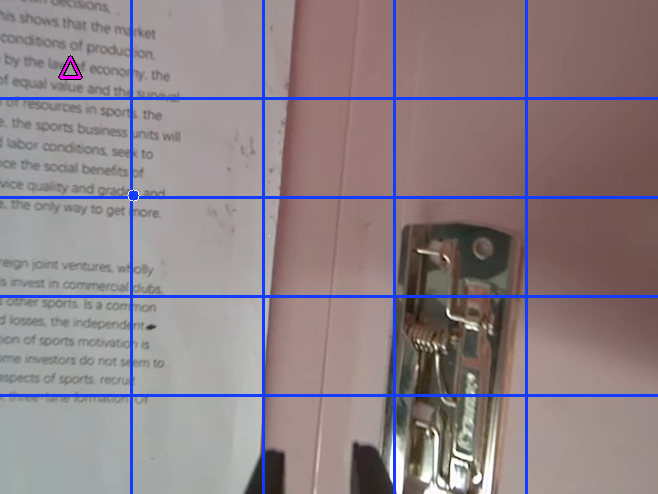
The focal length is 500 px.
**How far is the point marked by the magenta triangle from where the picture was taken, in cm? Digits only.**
13.4

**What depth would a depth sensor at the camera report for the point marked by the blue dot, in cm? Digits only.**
14.7

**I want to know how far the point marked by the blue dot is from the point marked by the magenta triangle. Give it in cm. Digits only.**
3.8

